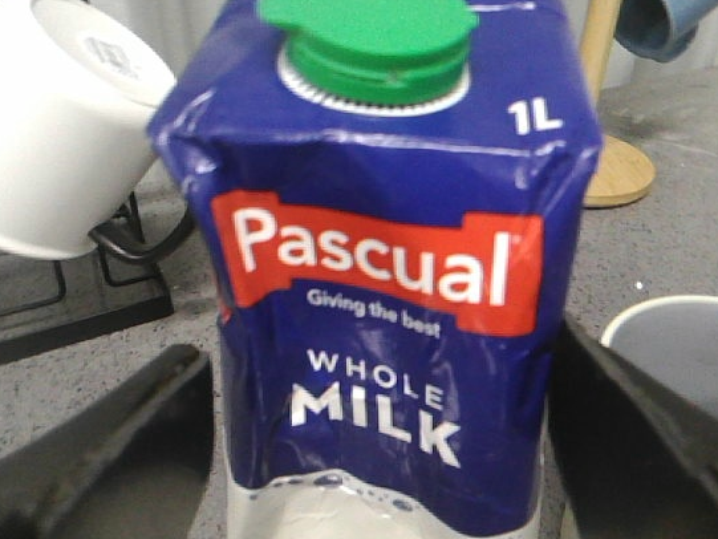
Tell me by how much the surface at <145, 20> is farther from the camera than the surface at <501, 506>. 31 cm.
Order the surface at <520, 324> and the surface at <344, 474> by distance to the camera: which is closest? The surface at <520, 324>.
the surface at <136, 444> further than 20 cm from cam Nope.
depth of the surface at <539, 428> 11 cm.
